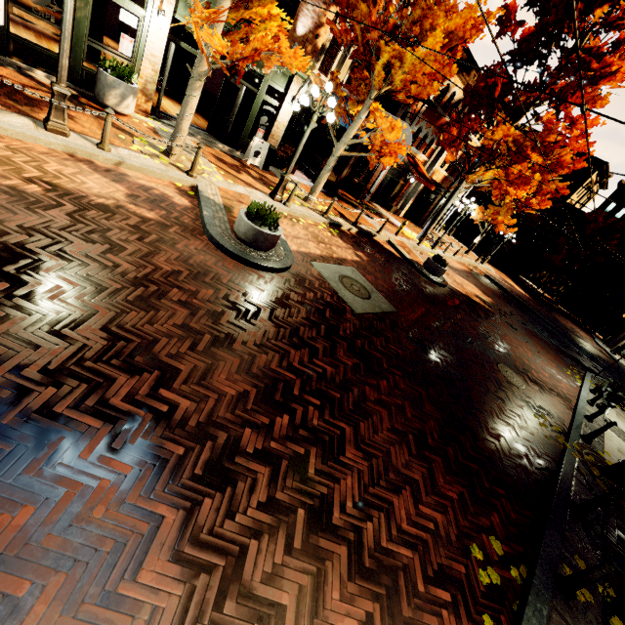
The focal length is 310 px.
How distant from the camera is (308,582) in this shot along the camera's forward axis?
2771 mm

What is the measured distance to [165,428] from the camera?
3.16 m

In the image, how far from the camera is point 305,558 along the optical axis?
2.91 metres

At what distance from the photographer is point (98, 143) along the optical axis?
6867 mm

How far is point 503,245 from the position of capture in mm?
44406

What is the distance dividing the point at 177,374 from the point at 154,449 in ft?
3.08

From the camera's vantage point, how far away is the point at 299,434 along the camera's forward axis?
3945mm

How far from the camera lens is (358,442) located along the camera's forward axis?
4.34m

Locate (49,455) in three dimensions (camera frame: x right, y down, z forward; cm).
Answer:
(-213, 116, 253)

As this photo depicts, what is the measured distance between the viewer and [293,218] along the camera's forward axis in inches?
419

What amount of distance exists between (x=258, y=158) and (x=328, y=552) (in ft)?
42.6

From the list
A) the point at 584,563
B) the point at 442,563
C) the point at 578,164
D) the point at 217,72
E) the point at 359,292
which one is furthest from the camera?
the point at 217,72

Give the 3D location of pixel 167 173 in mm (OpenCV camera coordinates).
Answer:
(-3560, -3416, 7672)

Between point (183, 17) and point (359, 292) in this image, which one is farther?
point (183, 17)

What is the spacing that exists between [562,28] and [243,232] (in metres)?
17.8

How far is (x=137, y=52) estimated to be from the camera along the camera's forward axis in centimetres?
922

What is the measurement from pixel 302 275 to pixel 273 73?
9160 millimetres

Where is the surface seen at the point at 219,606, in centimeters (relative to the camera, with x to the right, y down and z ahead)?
(-70, 222, 236)

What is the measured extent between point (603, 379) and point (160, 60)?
2342 centimetres

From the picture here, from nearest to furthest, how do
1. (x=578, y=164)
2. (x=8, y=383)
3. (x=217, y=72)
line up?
1. (x=8, y=383)
2. (x=578, y=164)
3. (x=217, y=72)

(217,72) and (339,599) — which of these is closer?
(339,599)

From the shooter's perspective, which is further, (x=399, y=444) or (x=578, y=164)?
(x=578, y=164)

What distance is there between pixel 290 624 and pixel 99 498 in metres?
1.82
